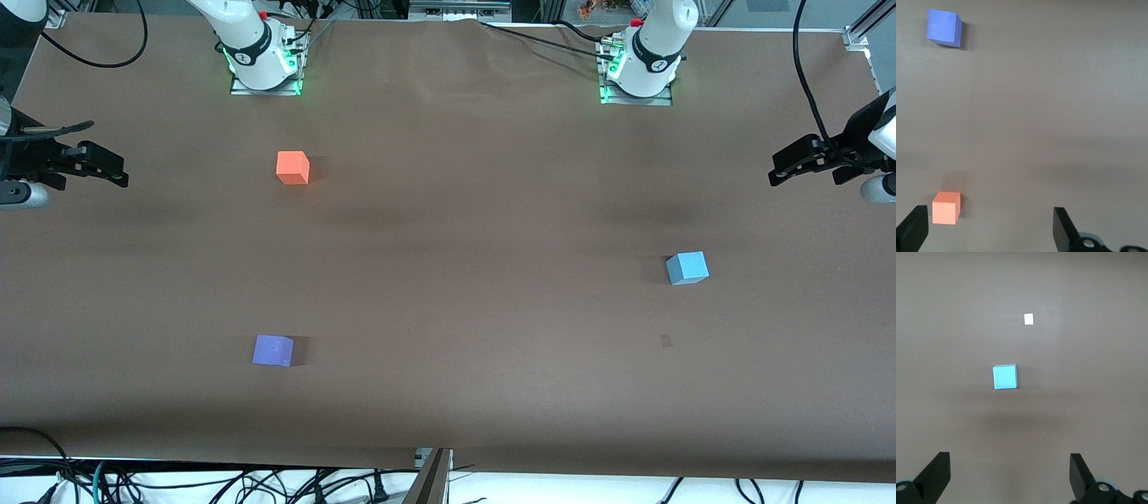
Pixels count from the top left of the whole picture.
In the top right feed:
[request] Is the orange block @ [945, 207] less than 29 in from where the fingers end? Return a boolean.
[reply] True
[request] How much left-right adjustment before the fingers are lined up with the purple block @ [944, 28]?
[reply] 4.7 in to the left
[request] how far up or down should you move the gripper, in its own frame, to line up on the purple block @ [944, 28]?
[reply] 9.9 in up
[request] Ignoring left-right and up-down, how far ahead of the fingers along the gripper's pointing direction is the purple block @ [944, 28]?
[reply] Approx. 12.9 in
